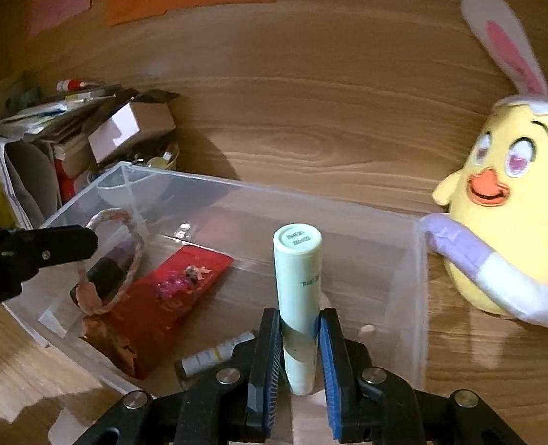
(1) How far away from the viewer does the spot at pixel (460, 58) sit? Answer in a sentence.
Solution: Relative to the camera, the spot at pixel (460, 58) sits at a depth of 20.7 cm.
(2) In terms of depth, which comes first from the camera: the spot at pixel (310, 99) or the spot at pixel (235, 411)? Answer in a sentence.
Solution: Between the spot at pixel (235, 411) and the spot at pixel (310, 99), the nearer to the camera turns out to be the spot at pixel (235, 411).
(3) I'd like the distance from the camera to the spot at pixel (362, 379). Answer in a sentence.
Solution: Measured from the camera, the spot at pixel (362, 379) is 7.1 cm away.
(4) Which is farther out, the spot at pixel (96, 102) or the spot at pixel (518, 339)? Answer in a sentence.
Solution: Of the spot at pixel (96, 102) and the spot at pixel (518, 339), the one sitting further away is the spot at pixel (96, 102).
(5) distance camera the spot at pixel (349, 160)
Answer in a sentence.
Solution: The distance from the camera to the spot at pixel (349, 160) comes out to 30.4 cm.
